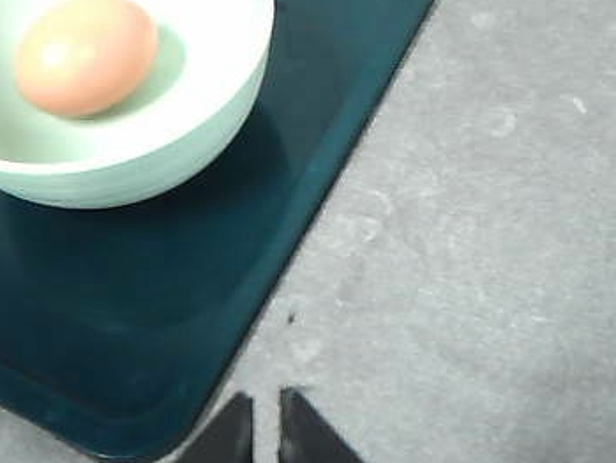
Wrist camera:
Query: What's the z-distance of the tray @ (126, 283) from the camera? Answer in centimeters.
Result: 28.7 cm
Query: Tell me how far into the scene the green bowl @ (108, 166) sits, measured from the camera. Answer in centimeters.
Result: 24.7 cm
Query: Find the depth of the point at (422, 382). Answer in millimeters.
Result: 267 mm
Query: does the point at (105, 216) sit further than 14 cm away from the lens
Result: yes
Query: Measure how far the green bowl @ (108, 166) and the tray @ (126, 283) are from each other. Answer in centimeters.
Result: 5.6 cm
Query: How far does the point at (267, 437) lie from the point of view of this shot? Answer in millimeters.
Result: 259 mm
